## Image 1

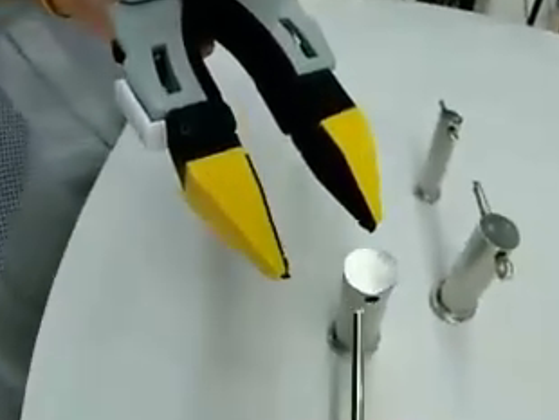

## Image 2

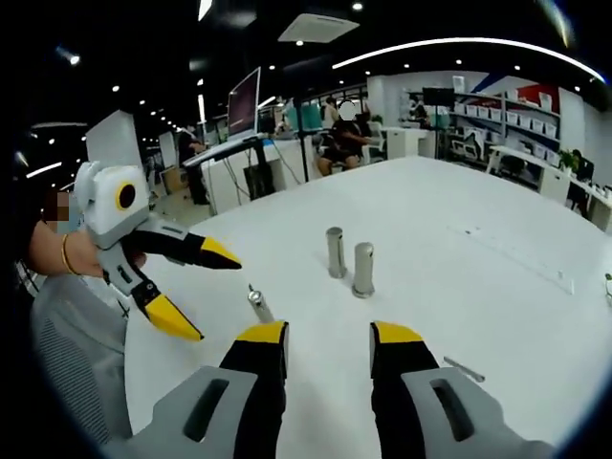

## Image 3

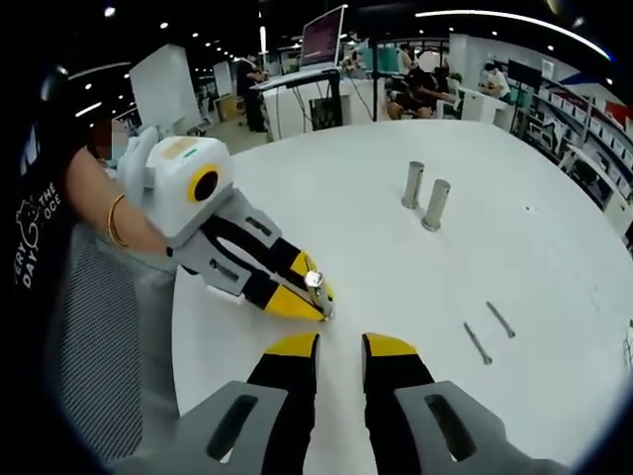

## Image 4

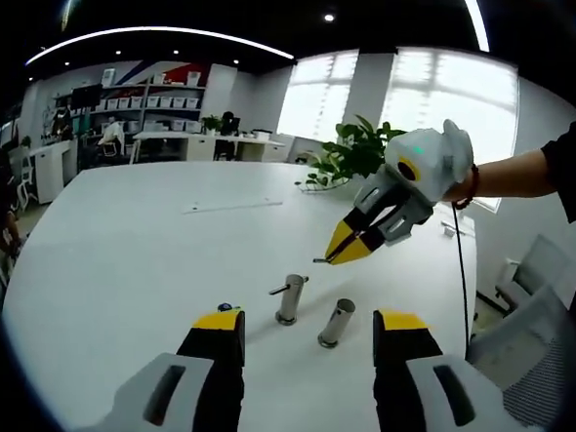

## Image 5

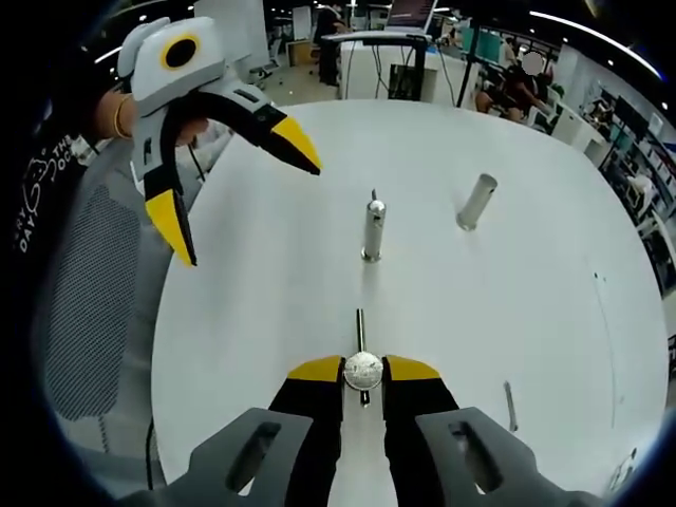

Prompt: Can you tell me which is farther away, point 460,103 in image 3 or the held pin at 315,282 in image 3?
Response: point 460,103 in image 3

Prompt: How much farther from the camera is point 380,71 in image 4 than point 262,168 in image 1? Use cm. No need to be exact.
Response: 192 cm

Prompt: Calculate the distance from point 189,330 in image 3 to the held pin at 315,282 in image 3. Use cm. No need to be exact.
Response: around 17 cm

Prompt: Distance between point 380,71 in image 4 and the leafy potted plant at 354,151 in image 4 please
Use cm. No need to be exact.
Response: around 249 cm

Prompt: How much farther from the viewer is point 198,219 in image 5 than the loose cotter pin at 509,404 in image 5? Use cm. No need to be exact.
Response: around 11 cm

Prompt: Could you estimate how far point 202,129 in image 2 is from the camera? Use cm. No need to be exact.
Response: around 391 cm

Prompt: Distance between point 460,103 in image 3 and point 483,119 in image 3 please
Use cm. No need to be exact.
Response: around 51 cm

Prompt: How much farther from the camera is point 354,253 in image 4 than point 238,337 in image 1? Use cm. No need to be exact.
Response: 3 cm

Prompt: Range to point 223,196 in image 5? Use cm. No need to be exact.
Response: around 26 cm

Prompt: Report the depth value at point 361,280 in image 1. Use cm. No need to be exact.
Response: around 12 cm

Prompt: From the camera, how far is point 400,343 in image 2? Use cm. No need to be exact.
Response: around 8 cm

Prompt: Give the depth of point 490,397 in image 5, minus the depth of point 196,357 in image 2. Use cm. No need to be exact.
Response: -3 cm

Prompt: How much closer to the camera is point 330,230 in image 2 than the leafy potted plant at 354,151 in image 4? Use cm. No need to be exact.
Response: 54 cm

